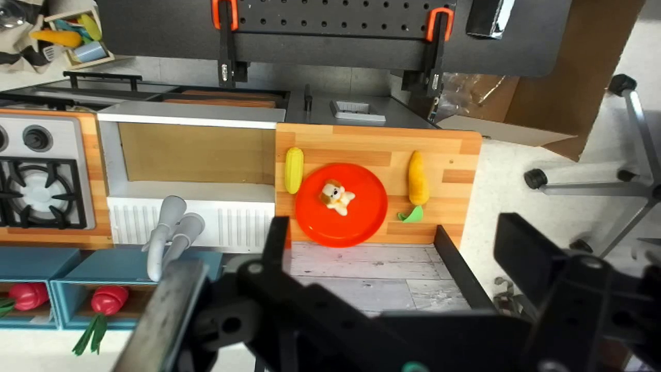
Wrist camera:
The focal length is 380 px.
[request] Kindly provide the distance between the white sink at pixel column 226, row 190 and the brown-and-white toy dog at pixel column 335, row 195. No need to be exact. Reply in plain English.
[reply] The estimated distance from the brown-and-white toy dog at pixel column 335, row 195 to the white sink at pixel column 226, row 190 is 253 millimeters.
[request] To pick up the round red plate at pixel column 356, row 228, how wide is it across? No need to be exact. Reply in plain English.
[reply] The round red plate at pixel column 356, row 228 is roughly 176 millimeters across.
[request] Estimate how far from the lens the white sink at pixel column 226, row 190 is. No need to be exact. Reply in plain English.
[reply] The white sink at pixel column 226, row 190 lies at roughly 797 millimeters from the camera.
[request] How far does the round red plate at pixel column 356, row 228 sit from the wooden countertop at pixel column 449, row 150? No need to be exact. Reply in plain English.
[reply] The wooden countertop at pixel column 449, row 150 and the round red plate at pixel column 356, row 228 are 228 millimeters apart.
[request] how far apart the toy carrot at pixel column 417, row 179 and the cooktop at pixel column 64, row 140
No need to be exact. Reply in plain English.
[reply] The actual distance between the toy carrot at pixel column 417, row 179 and the cooktop at pixel column 64, row 140 is close to 649 millimeters.
